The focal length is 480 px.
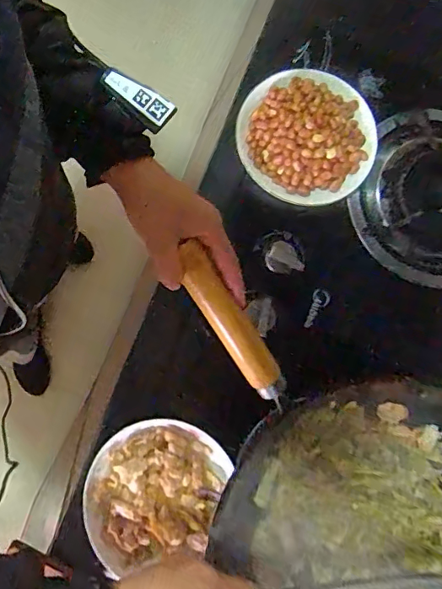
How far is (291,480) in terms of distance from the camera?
58.7cm

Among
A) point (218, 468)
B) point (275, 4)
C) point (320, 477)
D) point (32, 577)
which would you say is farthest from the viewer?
point (275, 4)

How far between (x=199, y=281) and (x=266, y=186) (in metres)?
0.225

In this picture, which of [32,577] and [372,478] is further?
[372,478]

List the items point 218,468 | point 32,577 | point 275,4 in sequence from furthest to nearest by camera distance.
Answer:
point 275,4
point 218,468
point 32,577

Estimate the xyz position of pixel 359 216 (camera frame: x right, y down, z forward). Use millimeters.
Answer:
(176, -114, 672)

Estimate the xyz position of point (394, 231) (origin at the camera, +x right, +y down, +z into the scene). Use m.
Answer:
(0.217, -0.095, 0.676)

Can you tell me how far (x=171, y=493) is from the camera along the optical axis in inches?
24.82

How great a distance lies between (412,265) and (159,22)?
4.278ft

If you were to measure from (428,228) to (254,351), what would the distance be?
0.337 m

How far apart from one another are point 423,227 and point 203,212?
37.1 cm

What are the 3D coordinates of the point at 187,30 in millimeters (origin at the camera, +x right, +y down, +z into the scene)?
(-103, -916, 1501)

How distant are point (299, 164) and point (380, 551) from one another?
0.402 meters

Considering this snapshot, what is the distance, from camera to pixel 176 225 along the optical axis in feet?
1.371

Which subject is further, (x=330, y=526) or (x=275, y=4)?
(x=275, y=4)

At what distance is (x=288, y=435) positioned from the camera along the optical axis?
585 mm

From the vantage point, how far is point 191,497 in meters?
0.637

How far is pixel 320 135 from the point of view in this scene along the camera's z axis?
1.958 ft

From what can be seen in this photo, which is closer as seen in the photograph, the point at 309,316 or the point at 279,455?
the point at 279,455

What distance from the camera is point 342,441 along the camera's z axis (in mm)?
584

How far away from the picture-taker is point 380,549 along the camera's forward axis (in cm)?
59.7

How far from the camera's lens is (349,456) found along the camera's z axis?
585 mm
